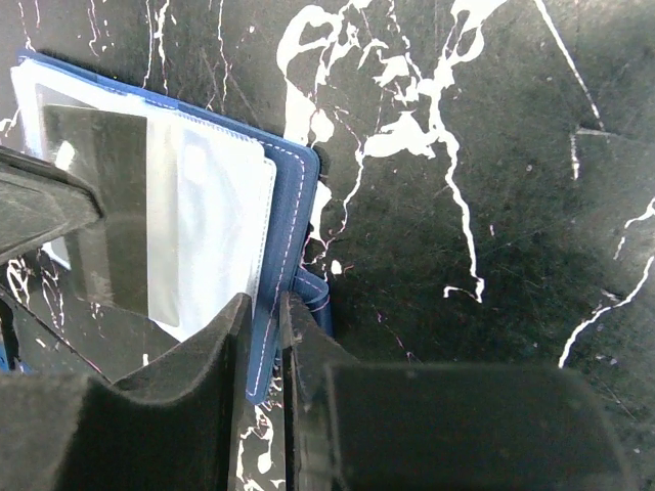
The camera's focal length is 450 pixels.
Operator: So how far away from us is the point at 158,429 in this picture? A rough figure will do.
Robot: 5 cm
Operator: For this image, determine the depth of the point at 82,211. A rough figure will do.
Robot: 16 cm
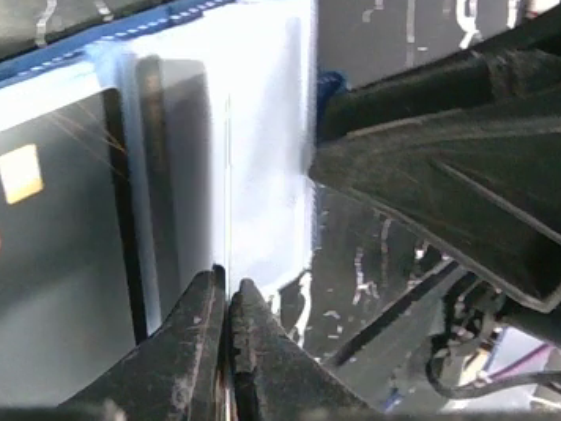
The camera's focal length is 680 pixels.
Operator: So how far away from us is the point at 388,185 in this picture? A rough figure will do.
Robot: 20 cm
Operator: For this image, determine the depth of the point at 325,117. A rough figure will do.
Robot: 22 cm
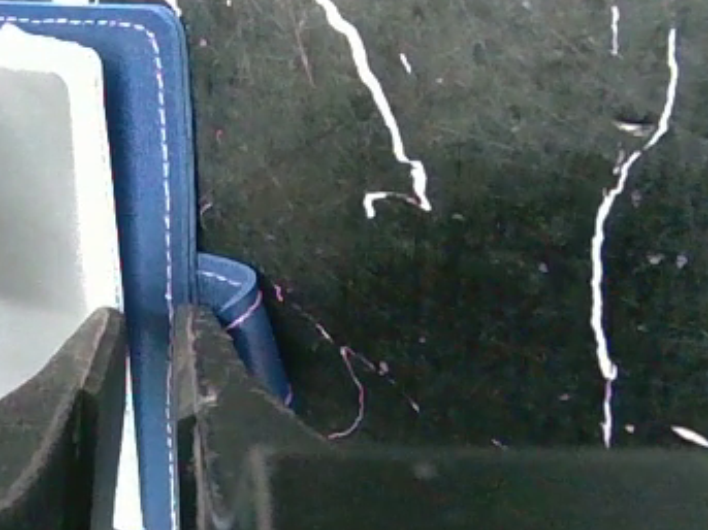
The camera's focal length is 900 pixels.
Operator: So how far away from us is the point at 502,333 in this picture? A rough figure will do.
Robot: 13 cm
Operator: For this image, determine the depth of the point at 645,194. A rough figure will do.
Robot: 11 cm
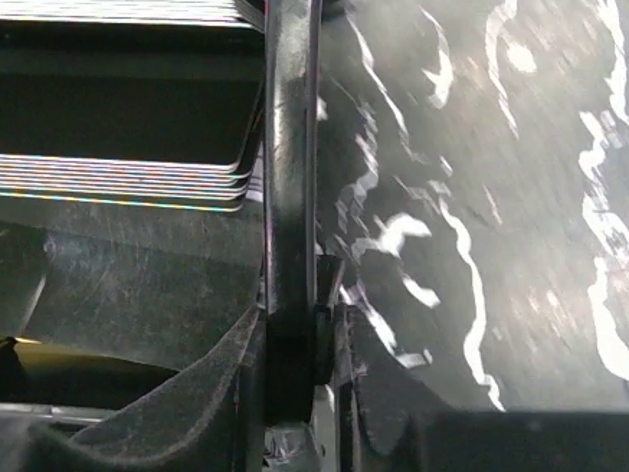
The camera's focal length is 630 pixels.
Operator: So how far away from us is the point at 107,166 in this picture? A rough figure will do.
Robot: 15 cm
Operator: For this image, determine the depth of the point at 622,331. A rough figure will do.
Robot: 20 cm
